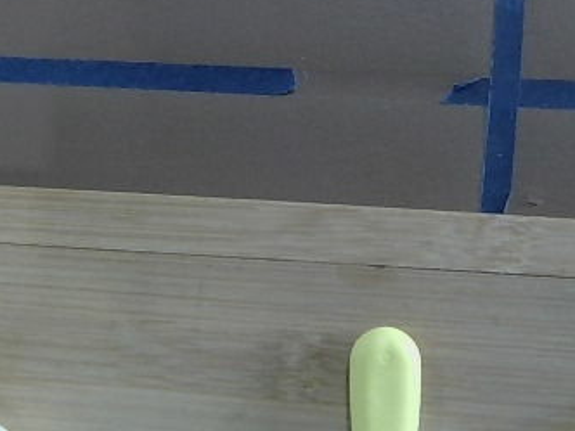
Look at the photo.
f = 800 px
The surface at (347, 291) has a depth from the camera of 10.3 inches.
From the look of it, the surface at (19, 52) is 11.8 inches from the camera.
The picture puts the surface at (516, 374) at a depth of 10.0 inches.
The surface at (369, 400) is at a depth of 9.9 inches.
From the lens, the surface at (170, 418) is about 10.5 inches away.
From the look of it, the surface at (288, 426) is 10.3 inches from the camera.
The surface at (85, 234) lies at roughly 10.8 inches from the camera.
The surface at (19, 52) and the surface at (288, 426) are 6.6 inches apart.
